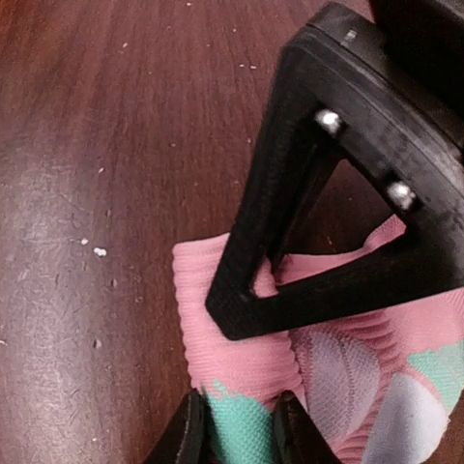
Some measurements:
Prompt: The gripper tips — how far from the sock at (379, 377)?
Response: Something like 56mm.

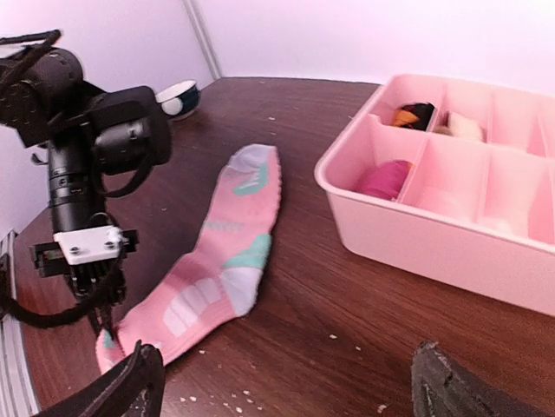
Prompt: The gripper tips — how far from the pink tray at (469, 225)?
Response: Something like 131mm.

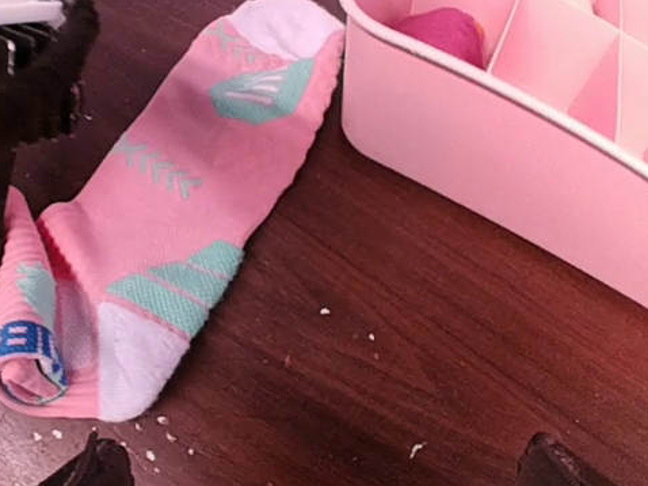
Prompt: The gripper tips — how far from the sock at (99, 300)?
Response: Something like 116mm.

